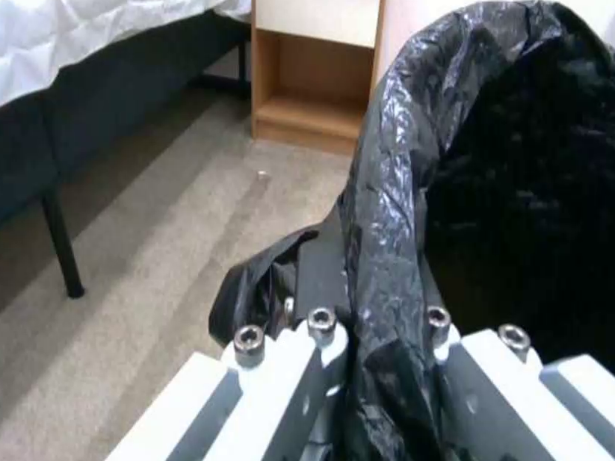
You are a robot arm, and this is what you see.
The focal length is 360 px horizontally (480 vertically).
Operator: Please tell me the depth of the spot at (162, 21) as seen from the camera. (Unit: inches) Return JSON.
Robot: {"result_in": 29.6}
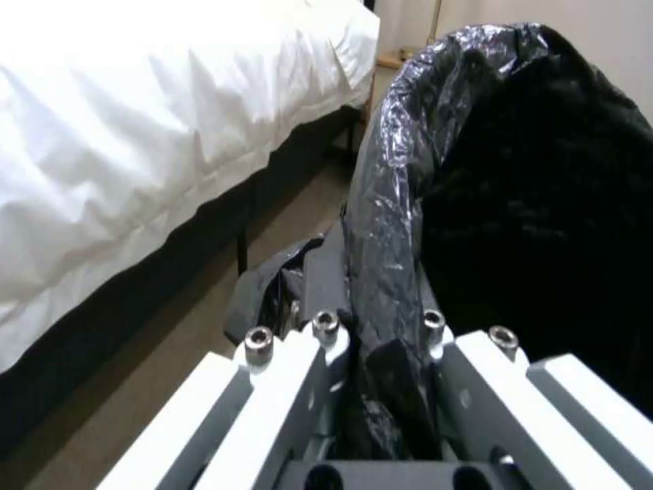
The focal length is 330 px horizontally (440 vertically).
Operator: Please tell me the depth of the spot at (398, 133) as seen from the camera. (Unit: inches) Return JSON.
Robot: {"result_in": 4.6}
